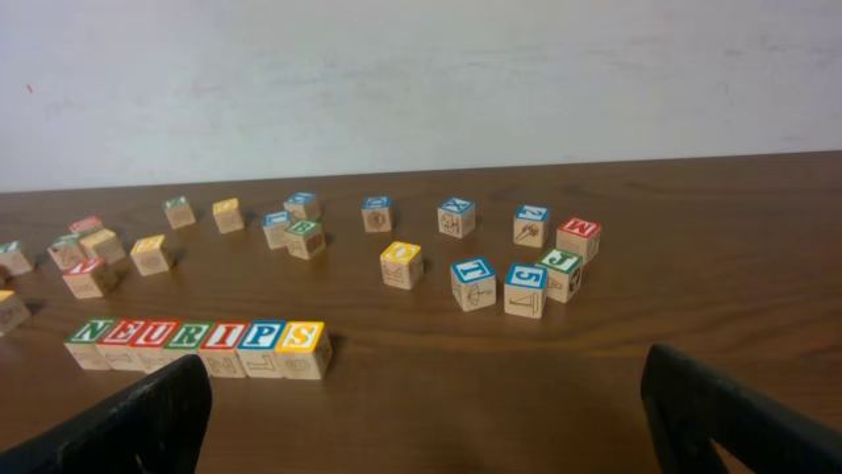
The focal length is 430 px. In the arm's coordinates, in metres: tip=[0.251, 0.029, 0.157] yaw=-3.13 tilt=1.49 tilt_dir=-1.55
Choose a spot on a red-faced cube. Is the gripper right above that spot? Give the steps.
Red-faced cube: at (580, 232)
Where the gripper would land: below the image
Offset right in the image ≈ 0.133 m
Offset up in the image ≈ 0.278 m
Image right, in the arm's axes = (cos(yaw), sin(yaw)) = (cos(-3.13), sin(-3.13)) = (-1.000, -0.012)
Image up, in the arm's axes = (-sin(yaw), cos(yaw)) = (0.012, -1.000)
Move = offset right × image right + offset up × image up = 0.133 × (-1.000, -0.012) + 0.278 × (0.012, -1.000) = (-0.130, -0.280) m
Goal = tip + move = (0.251, 0.029) + (-0.130, -0.280) = (0.121, -0.251) m
Length of the move = √((-0.130)² + (-0.280)²) = 0.309 m
Lined up (within 0.02 m)? 0.309 ≥ 0.02, so no
